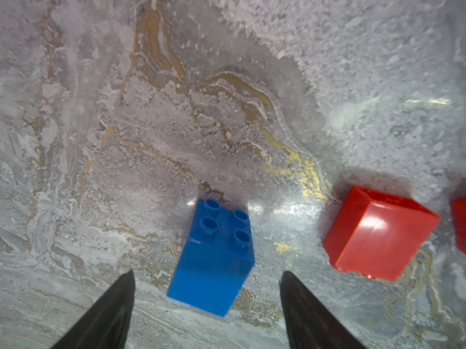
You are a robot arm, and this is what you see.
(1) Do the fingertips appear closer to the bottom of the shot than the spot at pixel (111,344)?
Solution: No
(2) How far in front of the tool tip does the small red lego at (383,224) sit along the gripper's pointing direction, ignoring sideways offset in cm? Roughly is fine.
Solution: Around 1 cm
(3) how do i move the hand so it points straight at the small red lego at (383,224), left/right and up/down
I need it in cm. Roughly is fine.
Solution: 8 cm right and 2 cm up
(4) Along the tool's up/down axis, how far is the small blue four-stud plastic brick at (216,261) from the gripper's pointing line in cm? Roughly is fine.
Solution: 1 cm up
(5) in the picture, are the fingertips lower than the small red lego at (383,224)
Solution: Yes
